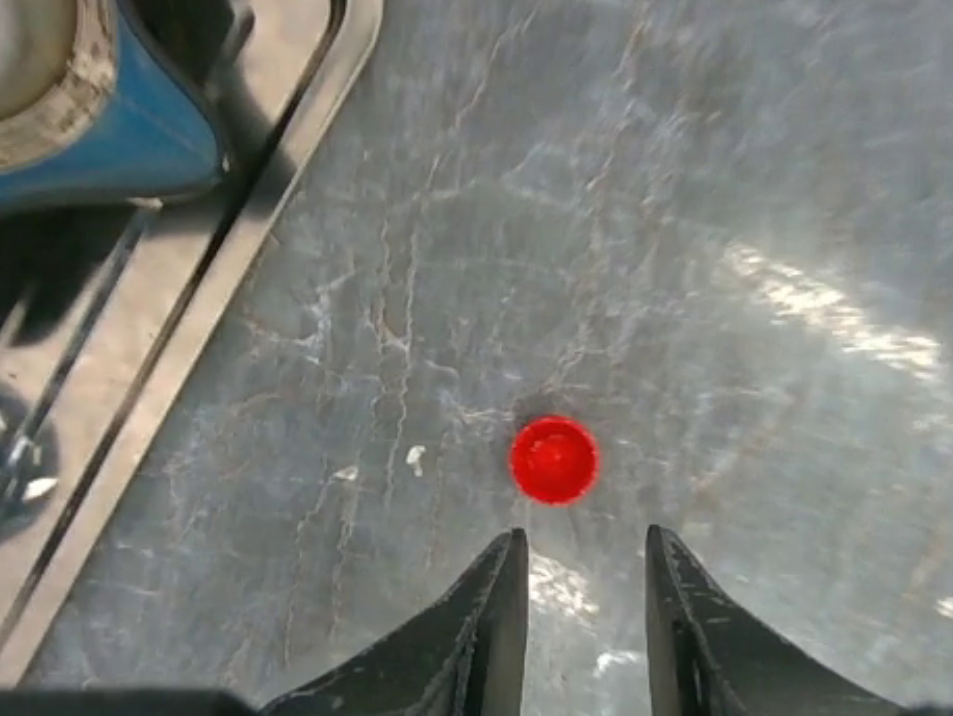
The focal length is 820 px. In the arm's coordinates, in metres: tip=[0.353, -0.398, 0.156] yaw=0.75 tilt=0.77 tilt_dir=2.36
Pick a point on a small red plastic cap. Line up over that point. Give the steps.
Small red plastic cap: pixel (552, 461)
Where the gripper would land: (603, 454)
Error right in the image ≈ -0.018 m
Error up in the image ≈ -0.001 m
Image right, in the arm's axes = (cos(yaw), sin(yaw)) = (cos(0.75), sin(0.75)) = (0.732, 0.682)
Image up, in the arm's axes = (-sin(yaw), cos(yaw)) = (-0.682, 0.732)
Move = error right · image right + error up · image up = -0.018 · (0.732, 0.682) + (-0.001) · (-0.682, 0.732) = (-0.012, -0.013) m
Goal = tip + move = (0.353, -0.398) + (-0.012, -0.013) = (0.341, -0.411) m
Length of the move = √((-0.012)² + (-0.013)²) = 0.018 m
Lined up already (within 0.02 m)? 0.018 < 0.02, so yes
